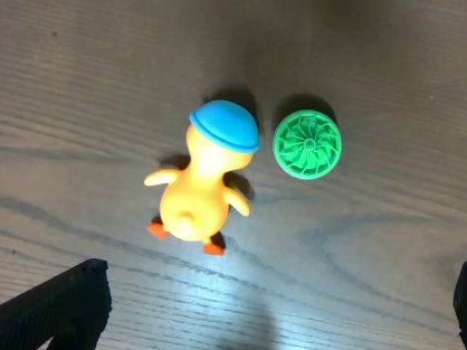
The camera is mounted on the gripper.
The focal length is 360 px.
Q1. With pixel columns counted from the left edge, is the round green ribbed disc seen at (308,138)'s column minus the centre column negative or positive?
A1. positive

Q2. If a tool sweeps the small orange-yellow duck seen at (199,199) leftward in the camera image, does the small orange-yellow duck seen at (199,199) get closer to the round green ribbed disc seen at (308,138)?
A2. no

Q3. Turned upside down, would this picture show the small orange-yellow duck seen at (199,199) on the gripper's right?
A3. yes

